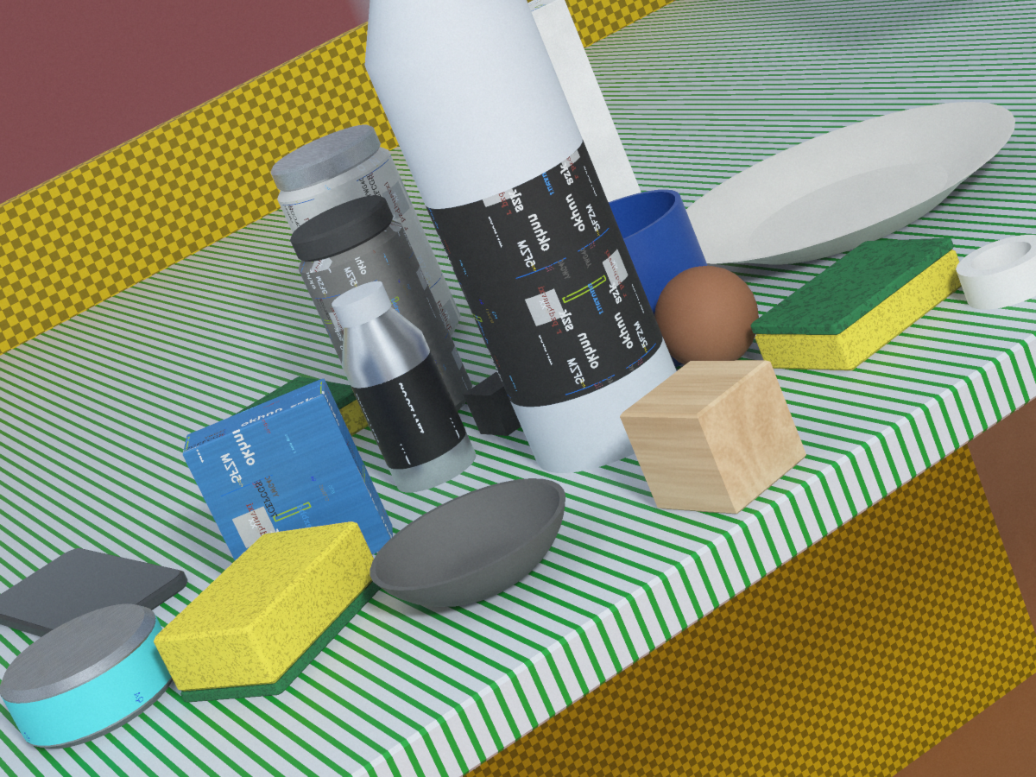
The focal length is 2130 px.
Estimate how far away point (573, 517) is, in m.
1.058
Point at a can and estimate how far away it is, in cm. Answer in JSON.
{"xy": [86, 677], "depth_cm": 102.9}
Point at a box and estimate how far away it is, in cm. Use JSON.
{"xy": [285, 470], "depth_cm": 110.0}
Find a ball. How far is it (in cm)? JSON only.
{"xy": [706, 315], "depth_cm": 113.5}
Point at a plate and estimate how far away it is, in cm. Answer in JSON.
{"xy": [848, 185], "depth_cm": 136.9}
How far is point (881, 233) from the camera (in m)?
1.251
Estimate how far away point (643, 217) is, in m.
1.253
